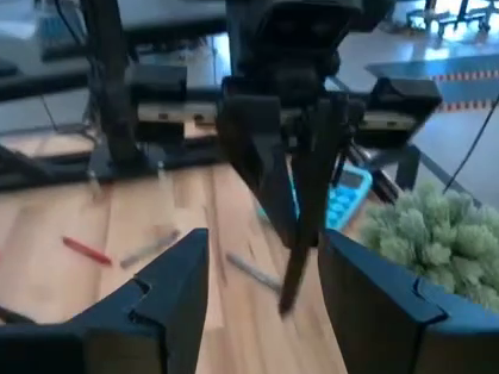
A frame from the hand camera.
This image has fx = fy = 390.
Query: How far must you still advance to be level with the small green plant at pixel column 442, row 236? Reply in plain English.
Result: In the gripper's forward direction, the gap from the tips to the small green plant at pixel column 442, row 236 measures 17.5 centimetres.
Query: State the lateral offset of the small green plant at pixel column 442, row 236 with respect to the gripper tips. Reply in plain English.
Result: The sideways correction needed to align the end effector with the small green plant at pixel column 442, row 236 is 15.5 centimetres to the right.
